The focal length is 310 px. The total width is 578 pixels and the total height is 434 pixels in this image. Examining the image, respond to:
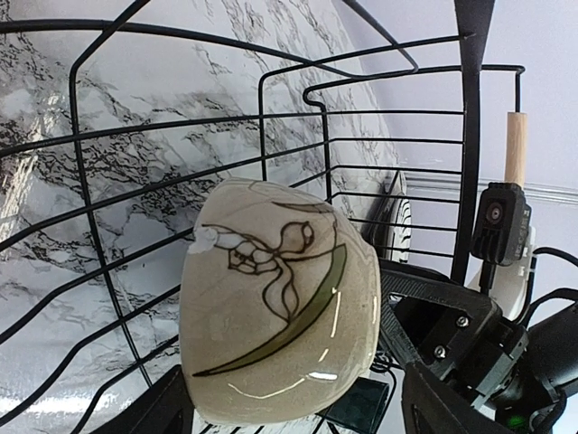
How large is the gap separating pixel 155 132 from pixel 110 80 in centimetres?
3.8

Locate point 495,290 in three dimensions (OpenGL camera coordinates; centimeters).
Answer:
(13.5, -4.5, -17.1)

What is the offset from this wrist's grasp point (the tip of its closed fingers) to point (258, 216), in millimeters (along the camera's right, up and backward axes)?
(-12, 55, -4)

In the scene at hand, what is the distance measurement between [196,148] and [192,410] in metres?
0.139

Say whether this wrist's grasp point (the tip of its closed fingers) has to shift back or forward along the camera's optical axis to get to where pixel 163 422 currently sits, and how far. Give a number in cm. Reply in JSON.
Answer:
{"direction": "back", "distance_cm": 2.5}

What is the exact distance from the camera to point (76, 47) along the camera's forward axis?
97 millimetres

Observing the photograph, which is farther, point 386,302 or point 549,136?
point 549,136

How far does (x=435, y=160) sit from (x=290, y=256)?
0.695 meters

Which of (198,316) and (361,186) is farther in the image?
(361,186)

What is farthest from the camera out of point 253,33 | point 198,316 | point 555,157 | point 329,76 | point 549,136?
point 555,157

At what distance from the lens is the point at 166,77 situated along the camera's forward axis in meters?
0.145

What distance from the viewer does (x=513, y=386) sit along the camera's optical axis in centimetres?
16.4

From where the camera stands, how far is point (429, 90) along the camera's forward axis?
45.3 cm

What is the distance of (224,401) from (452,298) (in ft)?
0.416

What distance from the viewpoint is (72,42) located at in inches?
3.73

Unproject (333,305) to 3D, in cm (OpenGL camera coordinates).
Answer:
(1.1, -2.4, -8.6)

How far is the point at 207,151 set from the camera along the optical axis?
0.591ft

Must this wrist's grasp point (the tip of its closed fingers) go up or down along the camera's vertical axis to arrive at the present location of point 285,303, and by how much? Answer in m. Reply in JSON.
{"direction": "up", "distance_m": 0.031}

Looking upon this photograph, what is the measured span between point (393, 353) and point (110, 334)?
0.147 meters

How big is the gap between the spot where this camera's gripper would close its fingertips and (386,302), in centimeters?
7.2

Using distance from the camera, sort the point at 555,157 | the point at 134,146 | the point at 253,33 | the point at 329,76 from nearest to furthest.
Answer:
the point at 134,146 < the point at 253,33 < the point at 329,76 < the point at 555,157

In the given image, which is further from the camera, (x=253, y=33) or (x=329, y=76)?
(x=329, y=76)

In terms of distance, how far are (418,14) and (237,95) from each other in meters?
0.297

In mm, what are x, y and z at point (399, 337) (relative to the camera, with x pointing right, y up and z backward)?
(54, -59, -144)

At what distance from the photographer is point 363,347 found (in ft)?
0.291

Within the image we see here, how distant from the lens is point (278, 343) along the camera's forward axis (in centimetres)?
8.0

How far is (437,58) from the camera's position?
376 mm
